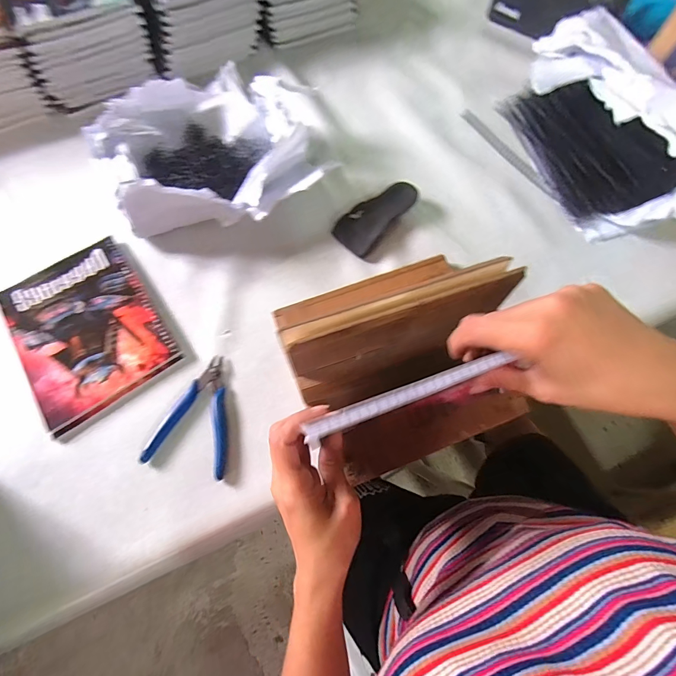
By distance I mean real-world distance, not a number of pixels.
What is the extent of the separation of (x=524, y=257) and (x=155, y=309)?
454 millimetres

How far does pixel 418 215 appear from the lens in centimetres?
46.9

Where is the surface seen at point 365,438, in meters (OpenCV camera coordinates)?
(0.026, 0.096, 0.348)

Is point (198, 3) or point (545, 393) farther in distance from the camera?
point (198, 3)

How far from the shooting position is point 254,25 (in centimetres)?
57.6

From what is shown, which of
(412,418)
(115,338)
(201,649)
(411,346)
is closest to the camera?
(411,346)

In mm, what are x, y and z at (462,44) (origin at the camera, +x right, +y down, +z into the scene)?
(210, -494, 610)

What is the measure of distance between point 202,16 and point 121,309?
0.468 m

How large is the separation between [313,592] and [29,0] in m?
0.779

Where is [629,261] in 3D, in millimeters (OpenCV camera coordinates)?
(360, -94, 448)

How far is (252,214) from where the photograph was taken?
1.418 ft

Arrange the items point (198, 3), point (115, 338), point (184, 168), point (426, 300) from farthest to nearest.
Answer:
point (198, 3) → point (184, 168) → point (115, 338) → point (426, 300)

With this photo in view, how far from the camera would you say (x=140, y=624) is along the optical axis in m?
0.940

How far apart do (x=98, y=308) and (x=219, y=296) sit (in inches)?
5.37

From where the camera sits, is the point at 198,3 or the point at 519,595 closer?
the point at 519,595

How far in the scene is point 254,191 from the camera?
1.416 ft

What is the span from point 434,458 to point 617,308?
39.47 inches

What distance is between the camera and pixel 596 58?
0.439 m

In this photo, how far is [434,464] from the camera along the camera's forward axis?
3.704ft

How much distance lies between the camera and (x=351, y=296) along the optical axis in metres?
0.404

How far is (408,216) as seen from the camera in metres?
0.467

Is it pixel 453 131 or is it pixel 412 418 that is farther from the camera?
pixel 453 131

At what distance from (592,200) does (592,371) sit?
1.251 feet
